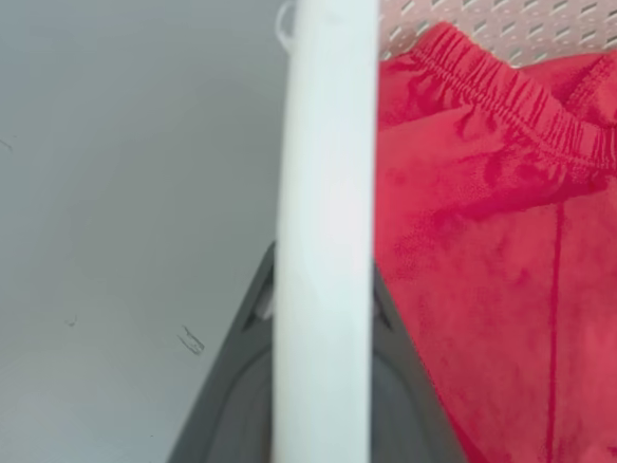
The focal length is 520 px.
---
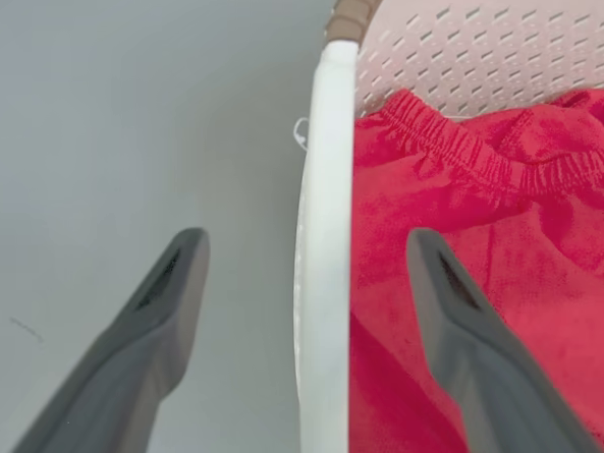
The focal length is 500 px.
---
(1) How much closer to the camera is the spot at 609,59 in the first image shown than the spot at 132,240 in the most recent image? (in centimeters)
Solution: 8 cm
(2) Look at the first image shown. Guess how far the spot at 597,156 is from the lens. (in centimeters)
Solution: around 15 cm
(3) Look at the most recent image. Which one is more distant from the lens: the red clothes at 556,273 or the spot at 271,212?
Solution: the spot at 271,212
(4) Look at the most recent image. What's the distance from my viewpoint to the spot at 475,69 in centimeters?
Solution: around 19 cm
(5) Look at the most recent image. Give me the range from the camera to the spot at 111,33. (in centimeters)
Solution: around 25 cm
